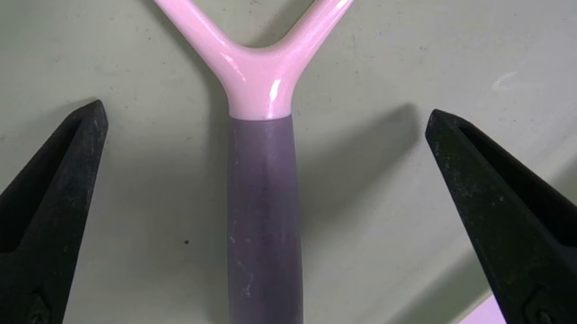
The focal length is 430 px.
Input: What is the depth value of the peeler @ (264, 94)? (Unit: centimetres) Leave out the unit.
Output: 11.2
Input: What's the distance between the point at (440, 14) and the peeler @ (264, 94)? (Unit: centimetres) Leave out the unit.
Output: 5.8
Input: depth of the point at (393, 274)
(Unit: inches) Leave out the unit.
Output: 6.2
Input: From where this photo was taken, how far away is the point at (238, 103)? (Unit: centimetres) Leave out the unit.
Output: 11.3
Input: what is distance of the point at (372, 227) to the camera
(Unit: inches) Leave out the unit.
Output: 5.9
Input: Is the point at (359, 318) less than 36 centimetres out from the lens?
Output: Yes
